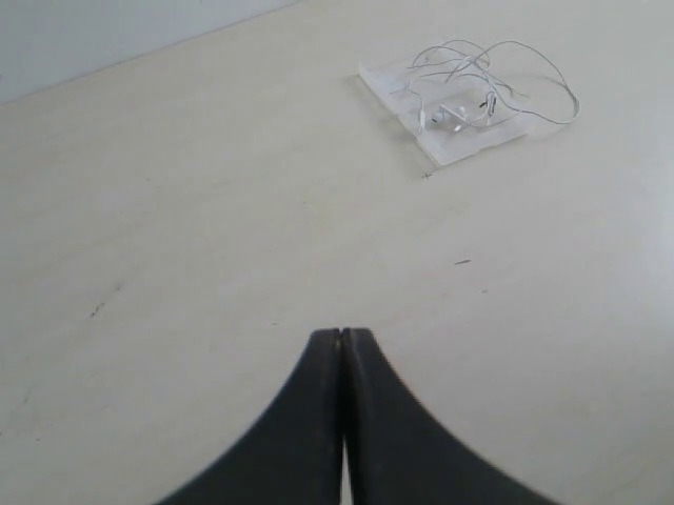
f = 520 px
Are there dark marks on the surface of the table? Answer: Yes, there are several small dark marks on it.
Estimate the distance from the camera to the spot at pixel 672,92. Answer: 0.557 m
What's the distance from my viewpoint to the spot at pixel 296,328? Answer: 0.407 m
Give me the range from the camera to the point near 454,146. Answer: 0.527 m
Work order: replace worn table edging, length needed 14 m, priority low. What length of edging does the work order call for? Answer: The work order calls for 14 m of edging.
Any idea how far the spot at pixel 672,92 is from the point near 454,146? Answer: 0.248 m
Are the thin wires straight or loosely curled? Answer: They are loosely curled and looped over each other.
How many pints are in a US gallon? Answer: 8 pints
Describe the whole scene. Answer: A pale, mostly bare tabletop with a few dark scuffs fills the view. Near the top right, a flat, whitish square piece has thin, light wires tangled on it. The dark gripper points in from the bottom edge.
